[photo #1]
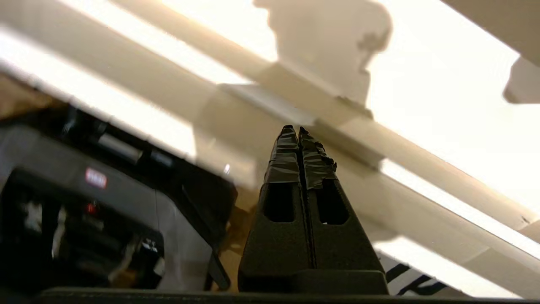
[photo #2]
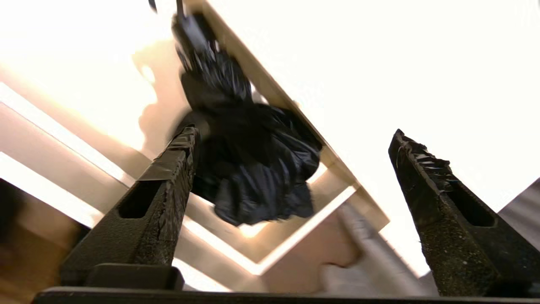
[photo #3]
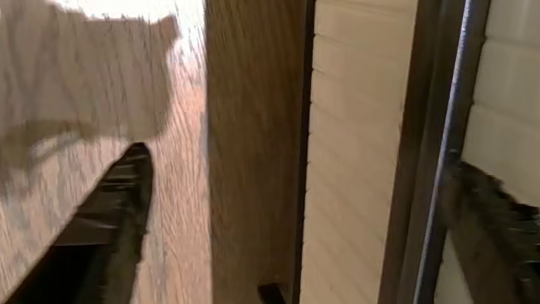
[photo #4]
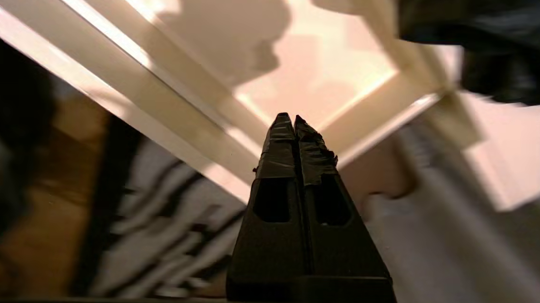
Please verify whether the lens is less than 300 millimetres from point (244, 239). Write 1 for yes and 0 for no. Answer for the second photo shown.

0

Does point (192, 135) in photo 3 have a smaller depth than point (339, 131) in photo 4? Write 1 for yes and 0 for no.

0

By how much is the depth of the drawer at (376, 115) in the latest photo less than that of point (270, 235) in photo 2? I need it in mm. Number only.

73

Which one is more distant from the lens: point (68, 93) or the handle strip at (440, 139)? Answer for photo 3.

point (68, 93)

